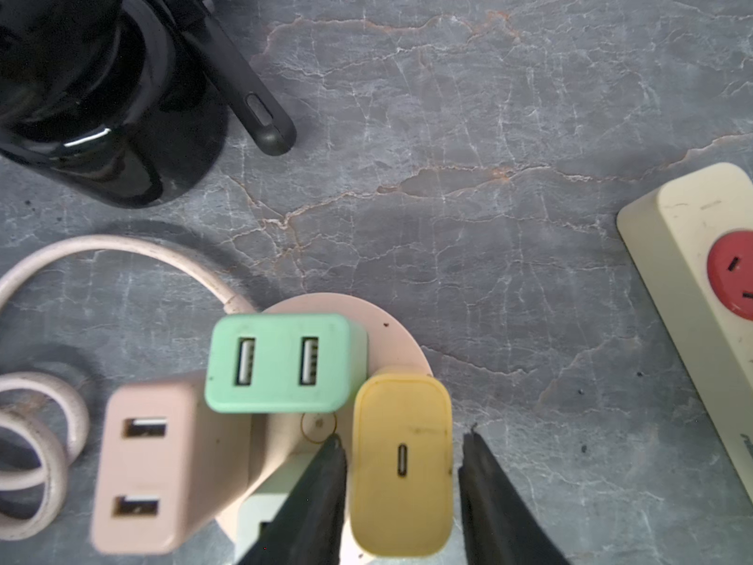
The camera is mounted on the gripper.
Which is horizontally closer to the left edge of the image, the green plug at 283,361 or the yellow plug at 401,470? the green plug
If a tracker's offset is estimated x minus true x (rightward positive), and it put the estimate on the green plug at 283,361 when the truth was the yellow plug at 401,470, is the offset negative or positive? negative
